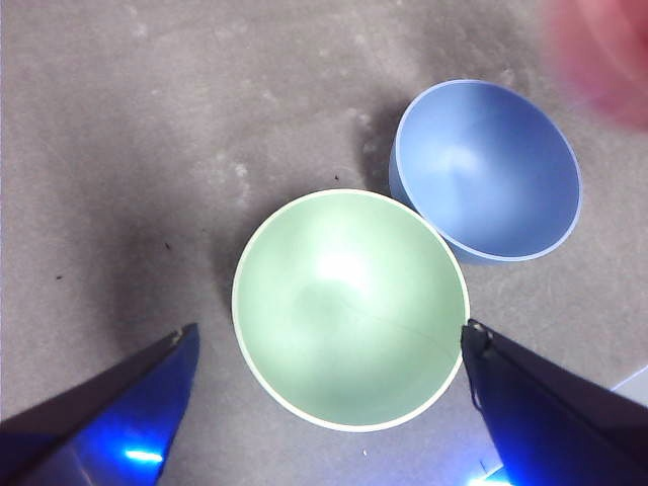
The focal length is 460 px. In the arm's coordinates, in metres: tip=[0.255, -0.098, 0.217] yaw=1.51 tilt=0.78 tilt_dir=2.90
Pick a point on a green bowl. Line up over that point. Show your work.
Green bowl: pixel (350, 310)
Where the gripper would land: (278, 398)
Error right in the image ≈ 0.051 m
Error up in the image ≈ 0.064 m
Image right, in the arm's axes = (cos(yaw), sin(yaw)) = (cos(1.51), sin(1.51)) = (0.061, 0.998)
Image up, in the arm's axes = (-sin(yaw), cos(yaw)) = (-0.998, 0.061)
Move = error right × image right + error up × image up = 0.051 × (0.061, 0.998) + 0.064 × (-0.998, 0.061) = (-0.061, 0.055) m
Goal = tip + move = (0.255, -0.098) + (-0.061, 0.055) = (0.194, -0.043) m
Distance to move = √((-0.061)² + 0.055²) = 0.082 m
Lined up to begin with (within 0.02 m)? 0.082 ≥ 0.02, so no
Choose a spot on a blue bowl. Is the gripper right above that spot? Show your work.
Blue bowl: pixel (489, 169)
Where the gripper would land: (278, 398)
Error right in the image ≈ 0.174 m
Error up in the image ≈ 0.192 m
Image right, in the arm's axes = (cos(yaw), sin(yaw)) = (cos(1.51), sin(1.51)) = (0.061, 0.998)
Image up, in the arm's axes = (-sin(yaw), cos(yaw)) = (-0.998, 0.061)
Move = error right × image right + error up × image up = 0.174 × (0.061, 0.998) + 0.192 × (-0.998, 0.061) = (-0.181, 0.185) m
Goal = tip + move = (0.255, -0.098) + (-0.181, 0.185) = (0.074, 0.087) m
Distance to move = √((-0.181)² + 0.185²) = 0.259 m
Lined up (within 0.02 m)? 0.259 ≥ 0.02, so no
